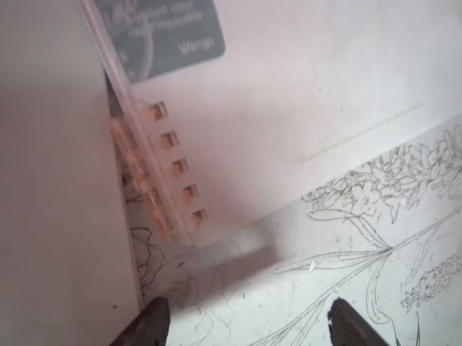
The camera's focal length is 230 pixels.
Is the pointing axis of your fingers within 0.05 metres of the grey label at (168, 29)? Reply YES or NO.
NO.
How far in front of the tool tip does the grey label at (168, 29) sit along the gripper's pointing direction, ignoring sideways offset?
0.026 metres.
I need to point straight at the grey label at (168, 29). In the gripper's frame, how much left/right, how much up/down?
0.027 metres left / 0.096 metres up.
